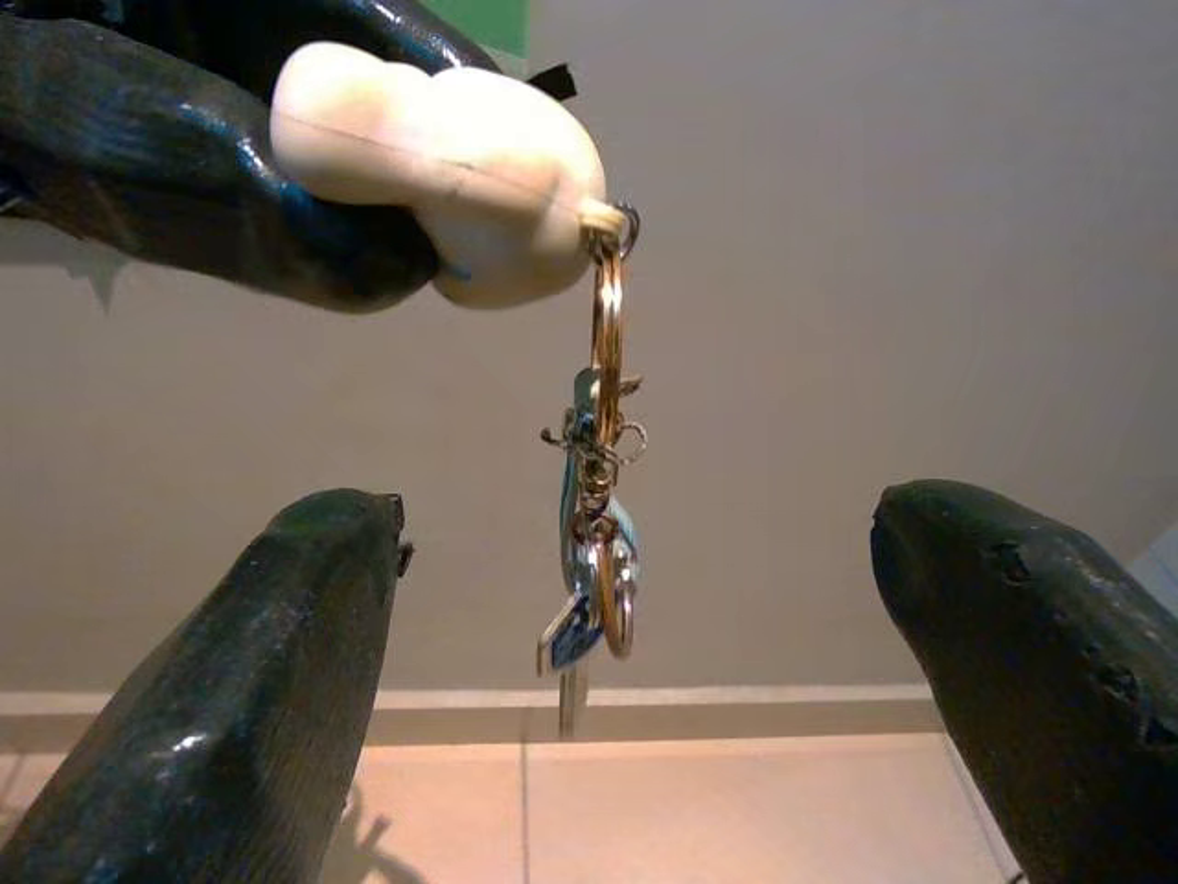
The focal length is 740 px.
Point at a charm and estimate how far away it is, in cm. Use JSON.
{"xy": [444, 166], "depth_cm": 7.8}
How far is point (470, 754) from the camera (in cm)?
84.9
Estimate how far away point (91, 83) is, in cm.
8.3
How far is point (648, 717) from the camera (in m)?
0.838
